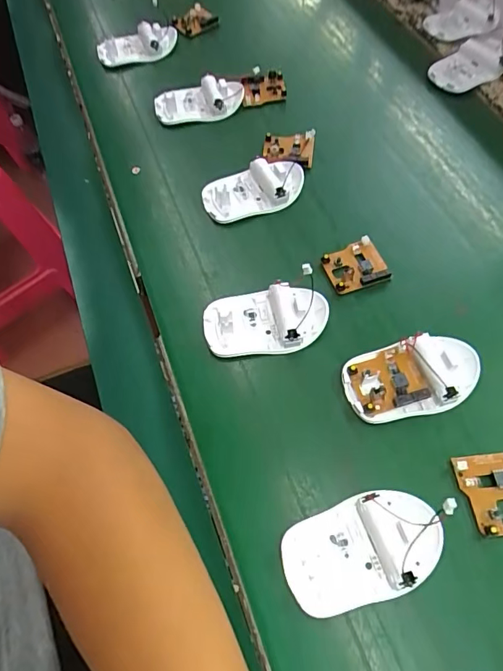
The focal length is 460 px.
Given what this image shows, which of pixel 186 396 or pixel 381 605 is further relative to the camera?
pixel 186 396

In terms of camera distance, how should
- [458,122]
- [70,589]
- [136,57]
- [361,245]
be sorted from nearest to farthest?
[70,589]
[361,245]
[458,122]
[136,57]

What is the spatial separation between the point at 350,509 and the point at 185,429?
5.02 inches

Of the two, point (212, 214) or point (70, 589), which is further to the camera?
point (212, 214)

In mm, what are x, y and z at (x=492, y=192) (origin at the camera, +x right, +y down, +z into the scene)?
(222, -132, 423)

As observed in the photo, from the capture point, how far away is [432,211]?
41.9 centimetres

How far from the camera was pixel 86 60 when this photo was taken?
1.949 feet

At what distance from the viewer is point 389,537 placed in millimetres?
276

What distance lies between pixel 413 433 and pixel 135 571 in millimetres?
201

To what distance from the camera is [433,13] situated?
56.8 cm

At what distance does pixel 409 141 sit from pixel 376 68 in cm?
26.1

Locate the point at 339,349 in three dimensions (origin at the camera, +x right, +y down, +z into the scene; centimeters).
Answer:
(6.7, 1.1, 35.1)

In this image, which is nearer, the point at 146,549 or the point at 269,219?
the point at 146,549

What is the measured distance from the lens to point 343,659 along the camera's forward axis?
0.259m

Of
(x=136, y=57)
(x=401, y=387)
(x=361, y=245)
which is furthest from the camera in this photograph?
(x=136, y=57)

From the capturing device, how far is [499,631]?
0.265 m

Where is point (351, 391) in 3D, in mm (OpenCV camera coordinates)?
(74, 41, 336)

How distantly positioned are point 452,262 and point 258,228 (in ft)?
0.569

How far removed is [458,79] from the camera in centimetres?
50.7

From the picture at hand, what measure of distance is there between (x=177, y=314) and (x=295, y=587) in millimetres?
215

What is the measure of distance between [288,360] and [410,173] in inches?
9.15

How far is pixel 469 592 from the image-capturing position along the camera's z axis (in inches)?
10.88

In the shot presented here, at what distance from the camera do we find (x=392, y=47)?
587 mm
